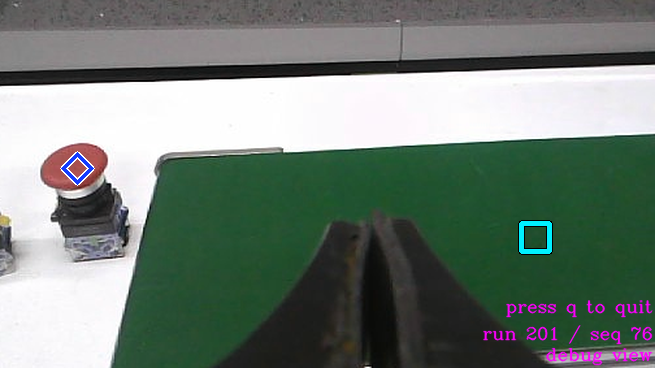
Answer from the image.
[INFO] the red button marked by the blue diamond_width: 0.04 meters.
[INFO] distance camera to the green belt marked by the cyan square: 0.35 meters.
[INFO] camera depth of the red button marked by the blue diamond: 0.39 meters.
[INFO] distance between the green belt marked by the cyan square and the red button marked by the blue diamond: 0.27 meters.
